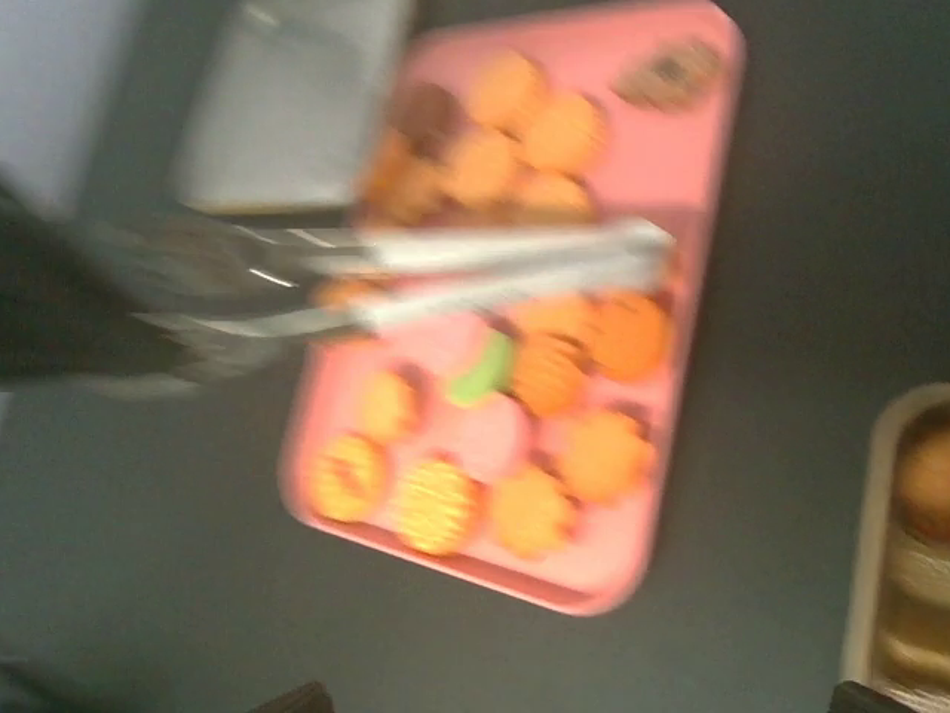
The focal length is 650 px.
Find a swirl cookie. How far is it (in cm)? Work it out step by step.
Position in the image: (535, 513)
Endpoints: (510, 476), (551, 550)
Size in the image = sqrt((551 - 510)^2 + (550 - 476)^2) = 85 px
Physical size: about 3.9 cm
Depth = focal length * physical size / size in the image = 650 * 3.9 / 85 = 29.8 cm
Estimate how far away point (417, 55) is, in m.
0.418
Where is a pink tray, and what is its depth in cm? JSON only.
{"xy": [656, 171], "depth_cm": 32.1}
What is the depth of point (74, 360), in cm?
21.8
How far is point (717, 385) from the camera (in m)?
0.286
